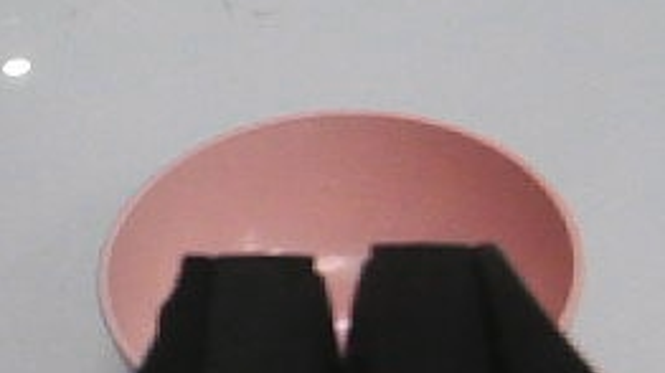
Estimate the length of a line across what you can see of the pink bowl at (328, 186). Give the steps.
Physical span: about 13.2 cm
Opposite edges: (104, 248), (564, 207)
Span in the image = sqrt((564 - 104)^2 + (248 - 207)^2) = 462 px
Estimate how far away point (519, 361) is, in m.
0.09
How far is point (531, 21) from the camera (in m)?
0.57
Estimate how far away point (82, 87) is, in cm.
53.6
